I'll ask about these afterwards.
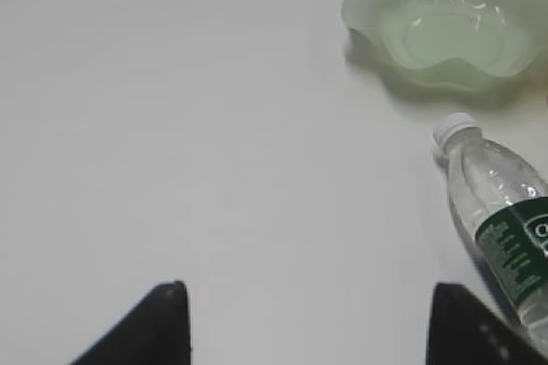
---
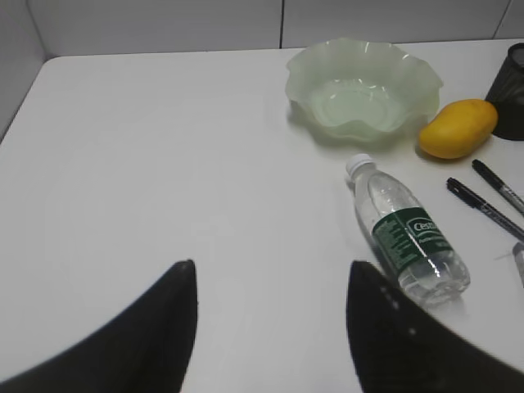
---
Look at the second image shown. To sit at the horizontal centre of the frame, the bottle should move left.
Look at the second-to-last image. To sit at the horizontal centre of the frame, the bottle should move left.
